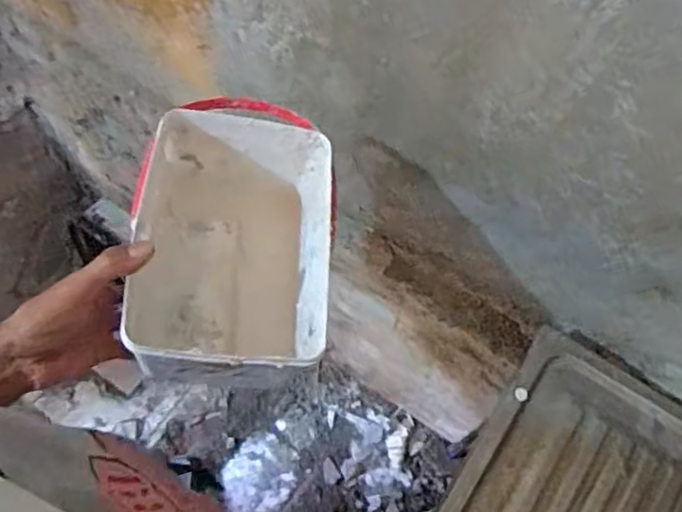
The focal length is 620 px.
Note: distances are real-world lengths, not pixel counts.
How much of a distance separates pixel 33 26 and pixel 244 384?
36.32 inches

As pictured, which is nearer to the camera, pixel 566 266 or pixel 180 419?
pixel 566 266

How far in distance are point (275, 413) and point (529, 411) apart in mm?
926

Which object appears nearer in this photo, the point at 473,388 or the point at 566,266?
the point at 566,266

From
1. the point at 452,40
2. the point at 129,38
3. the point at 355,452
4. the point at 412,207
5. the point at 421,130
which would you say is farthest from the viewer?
the point at 355,452

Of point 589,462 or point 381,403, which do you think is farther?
point 381,403

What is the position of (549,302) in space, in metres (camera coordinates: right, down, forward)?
(0.279, 0.063, 0.825)

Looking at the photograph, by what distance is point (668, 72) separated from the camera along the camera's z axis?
0.439 meters

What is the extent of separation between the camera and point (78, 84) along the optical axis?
113.8cm

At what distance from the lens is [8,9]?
1.157 metres

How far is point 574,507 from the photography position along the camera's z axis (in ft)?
2.285

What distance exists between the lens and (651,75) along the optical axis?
44.9 centimetres

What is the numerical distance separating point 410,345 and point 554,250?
0.445 meters

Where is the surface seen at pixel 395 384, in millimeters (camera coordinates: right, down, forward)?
(125, 295, 1417)

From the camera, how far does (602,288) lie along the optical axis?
71.4cm

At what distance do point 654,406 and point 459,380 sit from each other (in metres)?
0.397

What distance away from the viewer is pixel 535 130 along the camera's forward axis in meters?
0.564

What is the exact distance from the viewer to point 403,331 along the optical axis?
1.070 meters

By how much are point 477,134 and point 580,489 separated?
1.375 ft

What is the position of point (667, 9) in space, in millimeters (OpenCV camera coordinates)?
(215, -162, 406)

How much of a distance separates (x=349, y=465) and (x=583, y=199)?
1.064 metres

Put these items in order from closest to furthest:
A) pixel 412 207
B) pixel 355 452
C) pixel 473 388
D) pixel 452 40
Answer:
pixel 452 40 < pixel 412 207 < pixel 473 388 < pixel 355 452

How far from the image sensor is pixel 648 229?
0.576 m
